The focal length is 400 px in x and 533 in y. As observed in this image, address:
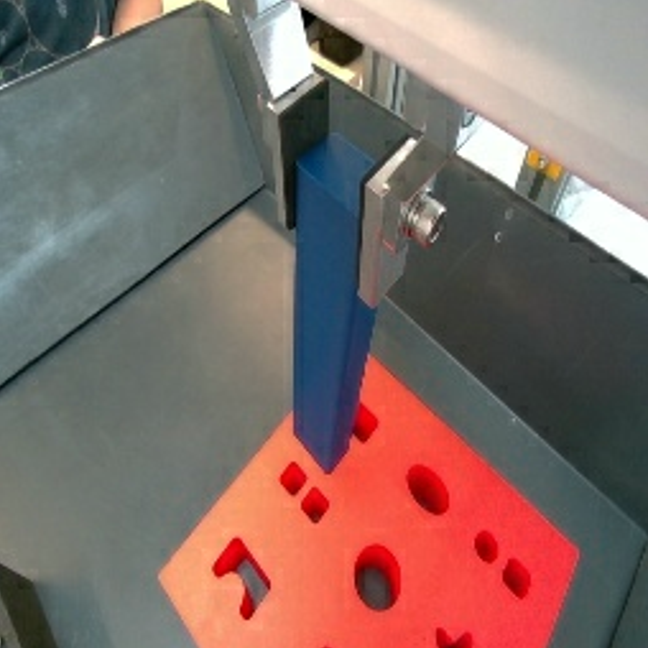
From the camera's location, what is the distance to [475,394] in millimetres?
430

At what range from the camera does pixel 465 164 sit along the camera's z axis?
0.377 metres

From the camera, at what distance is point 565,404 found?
1.249 feet

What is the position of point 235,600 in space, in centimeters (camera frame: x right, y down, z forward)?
(-6.4, 15.2, 28.8)

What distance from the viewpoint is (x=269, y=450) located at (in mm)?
343

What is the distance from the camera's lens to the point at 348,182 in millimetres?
133

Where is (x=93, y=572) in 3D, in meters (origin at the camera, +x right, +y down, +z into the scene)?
(-0.201, 0.163, 0.339)

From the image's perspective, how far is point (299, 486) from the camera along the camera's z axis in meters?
0.359

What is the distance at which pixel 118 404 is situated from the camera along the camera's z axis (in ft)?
1.369

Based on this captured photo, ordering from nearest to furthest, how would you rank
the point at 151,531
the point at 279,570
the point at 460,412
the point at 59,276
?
the point at 279,570 → the point at 151,531 → the point at 460,412 → the point at 59,276

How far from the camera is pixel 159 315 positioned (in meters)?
0.475

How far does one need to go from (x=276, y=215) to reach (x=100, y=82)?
24.9cm

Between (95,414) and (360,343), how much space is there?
0.356 meters

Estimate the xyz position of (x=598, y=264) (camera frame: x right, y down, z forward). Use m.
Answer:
(0.224, -0.037, 0.327)

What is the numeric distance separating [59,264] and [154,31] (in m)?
0.259

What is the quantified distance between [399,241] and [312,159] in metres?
0.042

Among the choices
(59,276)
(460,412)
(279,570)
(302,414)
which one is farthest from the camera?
(59,276)

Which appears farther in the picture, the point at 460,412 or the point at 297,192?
the point at 460,412

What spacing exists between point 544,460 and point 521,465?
24mm

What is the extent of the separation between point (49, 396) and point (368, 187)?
17.48 inches

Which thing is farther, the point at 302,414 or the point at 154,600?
the point at 154,600

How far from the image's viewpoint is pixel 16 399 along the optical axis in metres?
0.418

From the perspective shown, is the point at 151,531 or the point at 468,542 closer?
the point at 468,542
